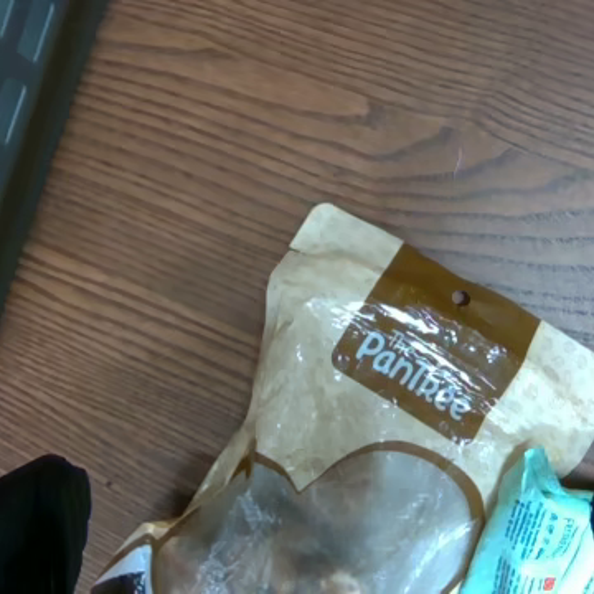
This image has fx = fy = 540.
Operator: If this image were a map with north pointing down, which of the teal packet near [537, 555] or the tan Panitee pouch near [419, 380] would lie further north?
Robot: the teal packet
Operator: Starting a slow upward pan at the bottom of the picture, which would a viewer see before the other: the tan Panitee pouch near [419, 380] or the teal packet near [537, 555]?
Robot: the teal packet
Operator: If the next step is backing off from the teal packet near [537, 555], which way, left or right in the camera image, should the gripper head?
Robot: left
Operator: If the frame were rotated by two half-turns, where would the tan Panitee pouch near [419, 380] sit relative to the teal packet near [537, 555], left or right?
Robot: left
